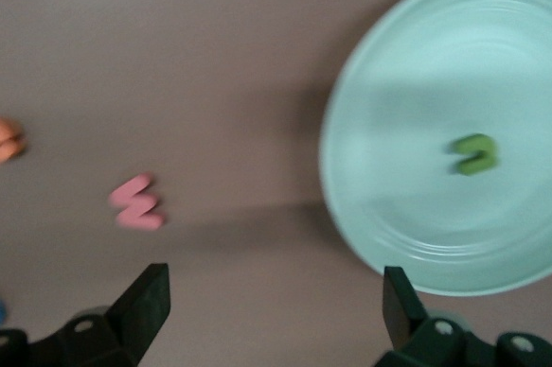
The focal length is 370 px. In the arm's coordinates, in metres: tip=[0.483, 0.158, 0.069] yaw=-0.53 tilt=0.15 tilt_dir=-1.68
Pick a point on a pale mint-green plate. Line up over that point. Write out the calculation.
Pale mint-green plate: pixel (491, 52)
Spot straight below the gripper: (277, 205)
Error right in the picture ≈ 0.126 m
Error up in the picture ≈ 0.095 m
Picture right, in the arm's axes = (cos(yaw), sin(yaw)) = (cos(-0.53), sin(-0.53)) = (0.863, -0.506)
Picture up, in the arm's axes = (-sin(yaw), cos(yaw)) = (0.506, 0.863)
Move = error right × picture right + error up × picture up = 0.126 × (0.863, -0.506) + 0.095 × (0.506, 0.863) = (0.157, 0.018) m
Target = tip + move = (0.483, 0.158) + (0.157, 0.018) = (0.640, 0.176) m
Distance to move = √(0.157² + 0.018²) = 0.158 m
Lined up before the move (within 0.02 m)? 0.158 ≥ 0.02, so no
